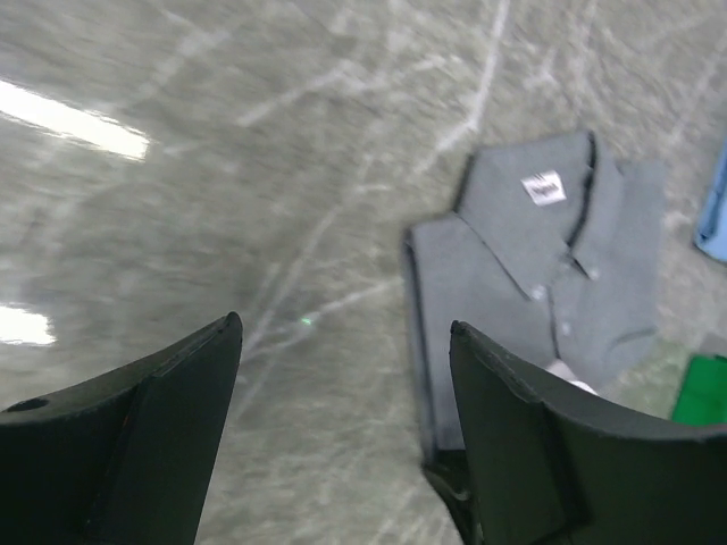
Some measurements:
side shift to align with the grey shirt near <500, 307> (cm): right 11.3
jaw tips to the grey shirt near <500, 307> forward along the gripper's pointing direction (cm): 12.3
